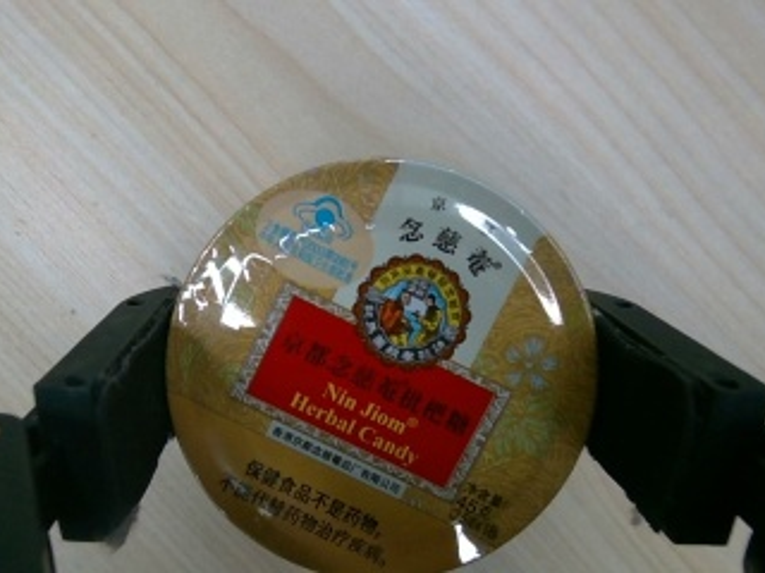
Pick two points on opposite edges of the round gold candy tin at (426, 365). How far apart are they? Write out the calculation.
True size ≈ 6.0 cm
Endpoints: (168, 365), (594, 365)
Apparent size = 594 - 168 = 426 px
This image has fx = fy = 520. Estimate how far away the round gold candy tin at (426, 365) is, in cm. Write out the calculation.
Distance from the camera = focal length * true size / apparent size = 520 * 6.0 / 426 = 7.3 cm
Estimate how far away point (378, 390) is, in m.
0.072
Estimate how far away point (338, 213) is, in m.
0.070
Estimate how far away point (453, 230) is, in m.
0.070
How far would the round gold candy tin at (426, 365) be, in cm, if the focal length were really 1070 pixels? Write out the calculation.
Distance from the camera = focal length * true size / apparent size = 1070 * 6.0 / 426 = 15.1 cm
